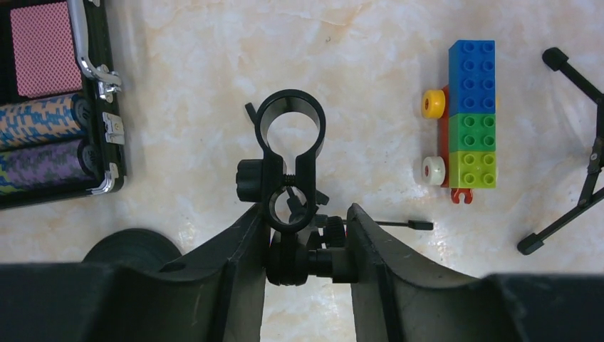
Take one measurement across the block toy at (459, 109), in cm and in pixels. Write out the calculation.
Real size ≈ 15.0 cm
Edge pixels: (459, 40), (459, 202)
Size in the image = 202 − 40 = 162 px
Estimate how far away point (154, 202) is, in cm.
31.3
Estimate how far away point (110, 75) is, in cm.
28.0
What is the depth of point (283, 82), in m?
0.31
